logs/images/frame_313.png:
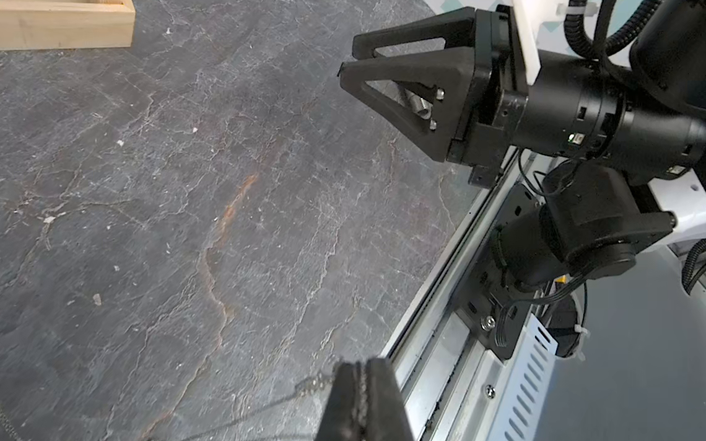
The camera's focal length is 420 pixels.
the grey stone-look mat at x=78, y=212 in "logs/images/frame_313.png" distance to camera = 10.3 inches
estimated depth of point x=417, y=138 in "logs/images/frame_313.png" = 10.0 inches
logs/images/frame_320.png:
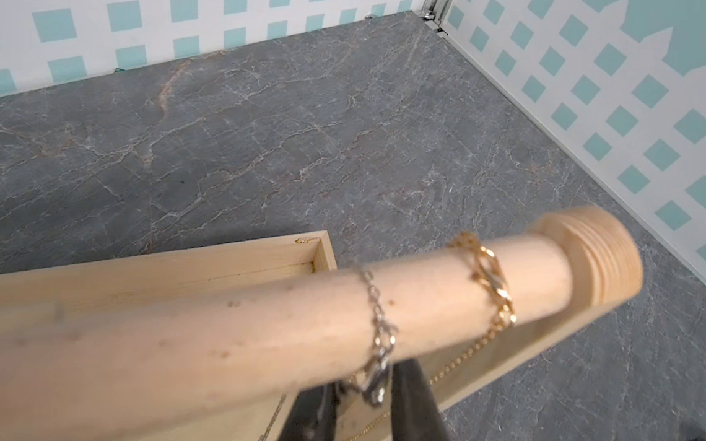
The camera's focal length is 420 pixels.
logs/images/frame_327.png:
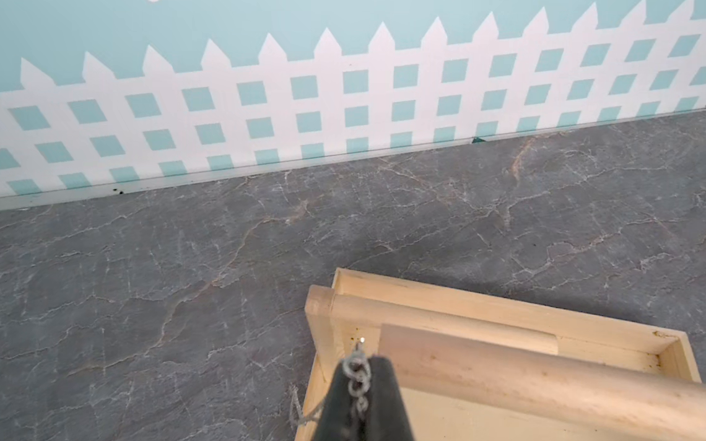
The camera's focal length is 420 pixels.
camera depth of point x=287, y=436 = 14.3 inches
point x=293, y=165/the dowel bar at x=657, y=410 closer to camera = the dowel bar at x=657, y=410
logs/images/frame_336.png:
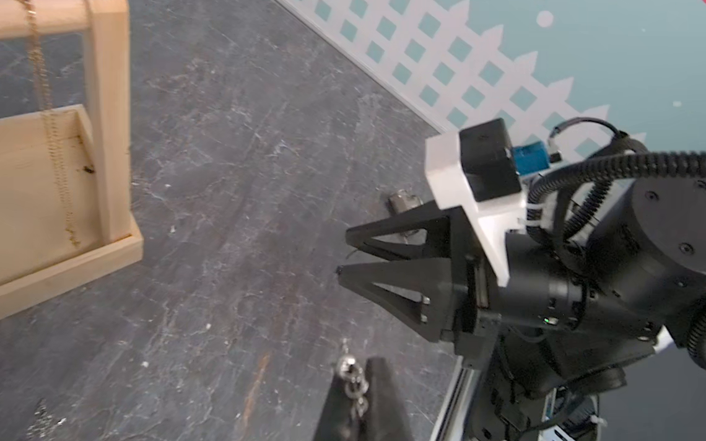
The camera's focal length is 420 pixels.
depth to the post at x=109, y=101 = 9.0 inches
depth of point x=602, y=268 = 9.9 inches
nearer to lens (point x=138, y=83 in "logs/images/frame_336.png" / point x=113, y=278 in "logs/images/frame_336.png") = point x=113, y=278 in "logs/images/frame_336.png"
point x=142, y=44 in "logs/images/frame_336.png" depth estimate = 19.6 inches
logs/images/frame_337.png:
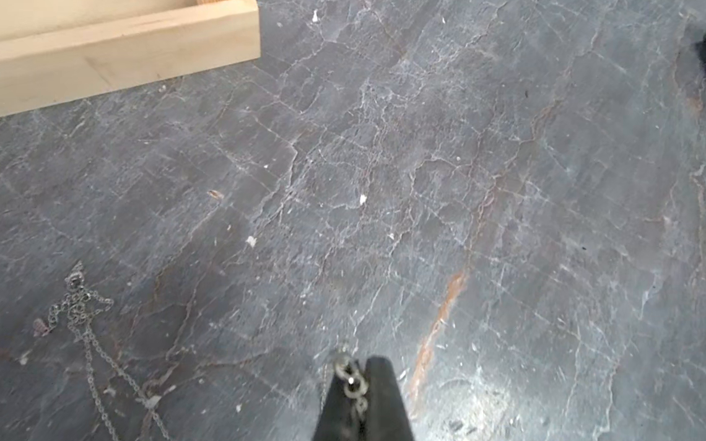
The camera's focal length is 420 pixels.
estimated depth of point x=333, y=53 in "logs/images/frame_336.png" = 25.1 inches
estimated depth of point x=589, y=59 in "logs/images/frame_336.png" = 21.1 inches
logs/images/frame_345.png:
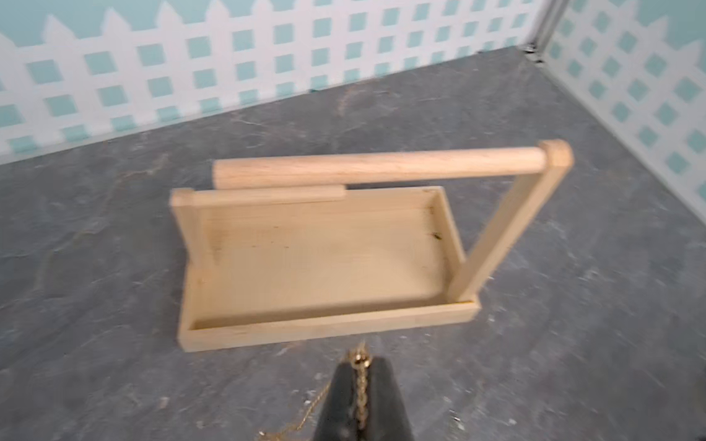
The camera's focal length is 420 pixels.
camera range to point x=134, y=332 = 17.2 inches
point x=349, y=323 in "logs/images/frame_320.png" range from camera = 2.9 inches
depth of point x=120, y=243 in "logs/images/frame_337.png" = 6.8 inches
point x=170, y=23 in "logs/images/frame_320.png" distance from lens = 17.1 inches
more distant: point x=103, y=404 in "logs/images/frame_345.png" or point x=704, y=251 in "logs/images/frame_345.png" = point x=704, y=251 in "logs/images/frame_345.png"
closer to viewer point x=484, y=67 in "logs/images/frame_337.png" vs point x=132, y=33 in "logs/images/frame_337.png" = point x=132, y=33 in "logs/images/frame_337.png"
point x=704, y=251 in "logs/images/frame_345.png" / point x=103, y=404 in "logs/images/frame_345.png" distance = 29.0 inches
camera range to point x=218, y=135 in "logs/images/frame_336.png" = 18.8 inches
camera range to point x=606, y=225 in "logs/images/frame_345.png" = 22.8 inches
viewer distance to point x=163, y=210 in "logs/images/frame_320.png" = 13.7 inches
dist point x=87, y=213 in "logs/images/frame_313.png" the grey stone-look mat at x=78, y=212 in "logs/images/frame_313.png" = 0.2 inches
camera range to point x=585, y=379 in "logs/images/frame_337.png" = 7.9 inches
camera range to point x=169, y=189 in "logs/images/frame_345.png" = 20.7 inches
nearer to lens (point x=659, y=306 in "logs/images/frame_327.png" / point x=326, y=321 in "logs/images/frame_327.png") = point x=326, y=321 in "logs/images/frame_327.png"
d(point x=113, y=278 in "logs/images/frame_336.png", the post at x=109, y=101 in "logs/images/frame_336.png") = 7.4 inches
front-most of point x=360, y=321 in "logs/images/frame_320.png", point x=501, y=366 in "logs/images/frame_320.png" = point x=360, y=321 in "logs/images/frame_320.png"
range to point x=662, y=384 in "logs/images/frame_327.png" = 5.5 inches
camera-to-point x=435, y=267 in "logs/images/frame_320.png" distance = 3.4 inches
